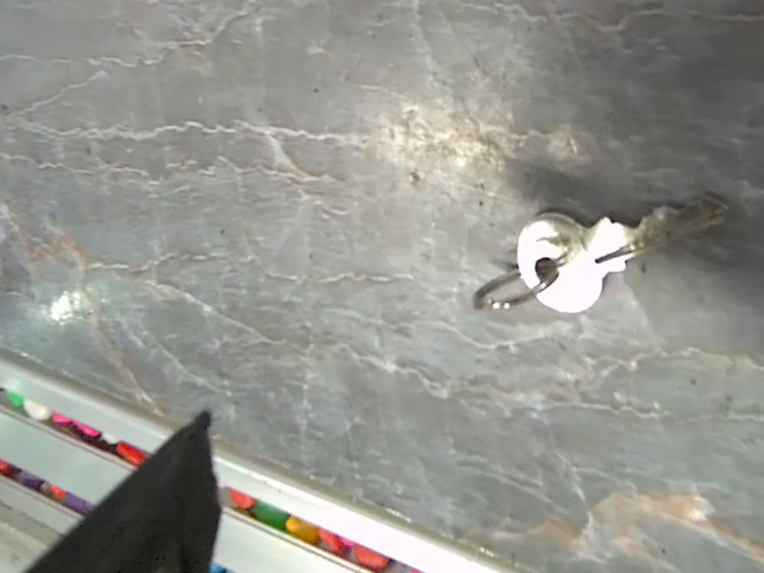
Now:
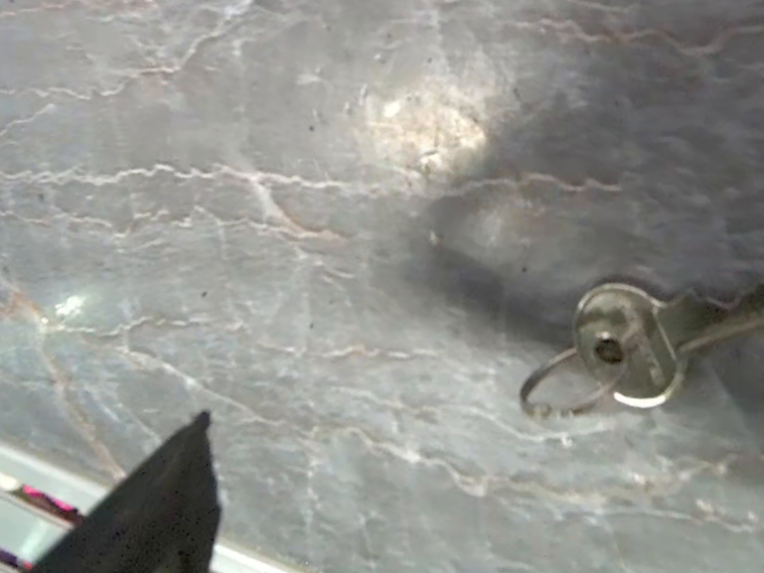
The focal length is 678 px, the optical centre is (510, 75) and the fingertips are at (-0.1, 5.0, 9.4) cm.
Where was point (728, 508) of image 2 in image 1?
[638, 398]
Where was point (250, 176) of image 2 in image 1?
[265, 131]
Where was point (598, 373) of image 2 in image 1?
[537, 288]
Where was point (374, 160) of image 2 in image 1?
[366, 116]
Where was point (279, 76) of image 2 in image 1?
[291, 47]
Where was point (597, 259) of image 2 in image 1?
[537, 193]
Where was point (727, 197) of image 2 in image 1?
[633, 142]
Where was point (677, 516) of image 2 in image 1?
[600, 407]
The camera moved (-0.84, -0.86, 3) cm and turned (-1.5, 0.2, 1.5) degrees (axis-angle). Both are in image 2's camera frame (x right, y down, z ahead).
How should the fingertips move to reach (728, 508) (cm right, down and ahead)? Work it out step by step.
In image 1: (638, 398)
Lens distortion: small
Without the rotation = (638, 398) rotated by (1.5, -0.2, -1.5) degrees = (642, 373)
Parallax in y = 373 - 508 = -135 px
Pixels from centre = 373 - 75 = 298 px
Depth = (focal length * move down - pixels from centre * move ahead) / parallax = (678 * (-0.86) - 298 * 3) / (-135) = (-583.08 - 894) / (-135) = -1477.08 / (-135) = 10.9 cm
Right of the camera ~ 3.5 cm
Down from the camera ~ 6.5 cm
Offset = (right, down, depth) - fingertips = (3.5, 6.5, 10.9) - (-0.1, 5.0, 9.4) = (3.6, 1.5, 1.5) cm
If I closed now, would that point be between the fingertips? no
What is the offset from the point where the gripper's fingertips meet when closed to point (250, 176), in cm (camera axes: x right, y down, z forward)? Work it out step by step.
In image 1: (265, 131)
Lens distortion: small
Without the rotation = (265, 131) rotated by (1.5, -0.2, -1.5) degrees = (264, 120)
Parallax in y = 120 - 176 = -56 px
Pixels from centre = 120 - 75 = 45 px
Depth = (focal length * move down - pixels from centre * move ahead) / parallax = (678 * (-0.86) - 45 * 3) / (-56) = (-583.08 - 135) / (-56) = -718.08 / (-56) = 12.8 cm
Right of the camera = (x - centre x) * depth / focal length = (250 - 510) * 12.8 / 678 = -4.9 cm
Down from the camera = (y - centre y) * depth / focal length = (176 - 75) * 12.8 / 678 = 1.9 cm
Offset = (right, down, depth) - fingertips = (-4.9, 1.9, 12.8) - (-0.1, 5.0, 9.4) = (-4.8, -3.1, 3.4) cm
If I closed now, would that point be between the fingertips? no
